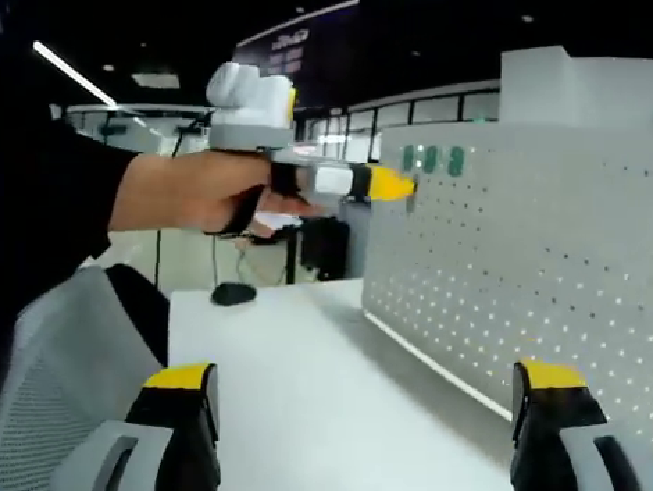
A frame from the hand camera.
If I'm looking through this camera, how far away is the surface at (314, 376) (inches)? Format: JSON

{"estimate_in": 15.4}

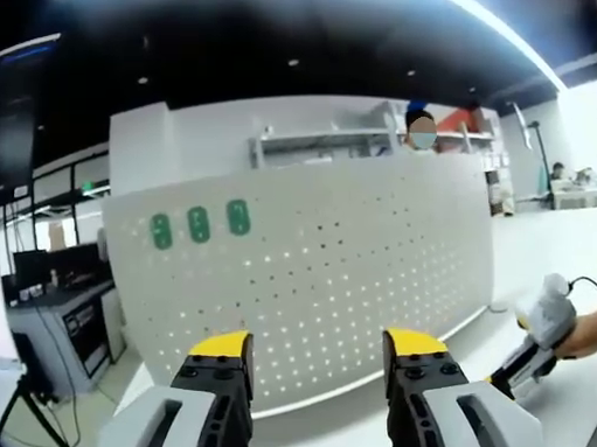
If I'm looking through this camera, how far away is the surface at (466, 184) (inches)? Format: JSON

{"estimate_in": 16.6}

